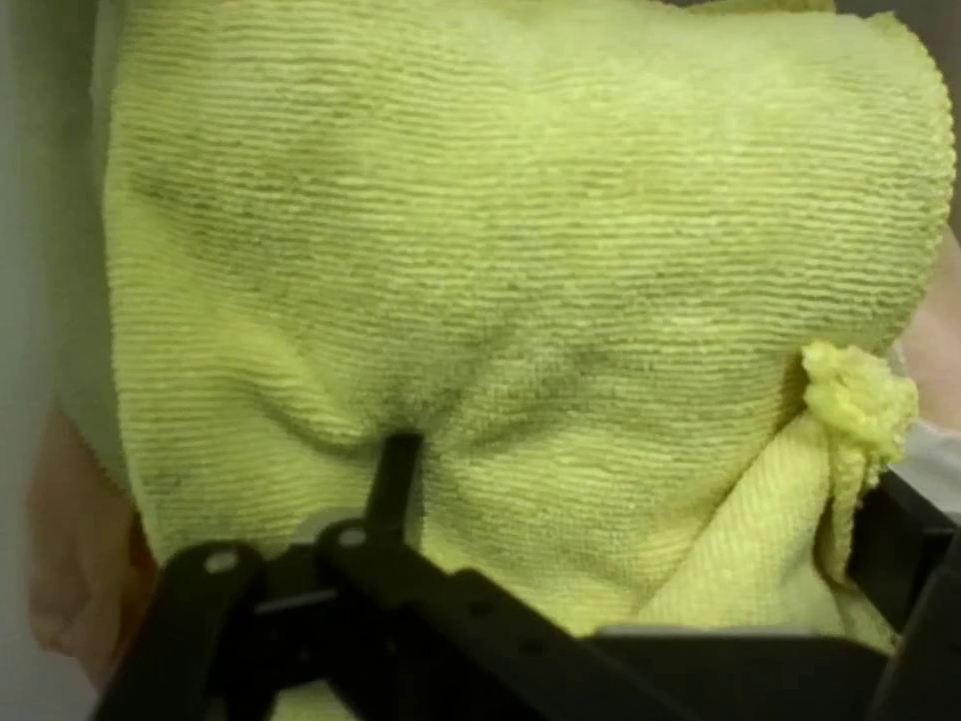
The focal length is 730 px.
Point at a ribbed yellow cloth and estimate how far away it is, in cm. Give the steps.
Pixel: (534, 228)
Opposite edges: (111, 296), (904, 325)
Size in pixels = √((904 − 111)² + (325 − 296)²) = 794 px
Real size ≈ 14.8 cm
Distance from the camera = focal length × real size ÷ size in pixels = 730 × 14.8 ÷ 794 = 13.6 cm
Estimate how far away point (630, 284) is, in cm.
12.9
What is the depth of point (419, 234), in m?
0.128
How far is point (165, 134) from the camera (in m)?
0.132
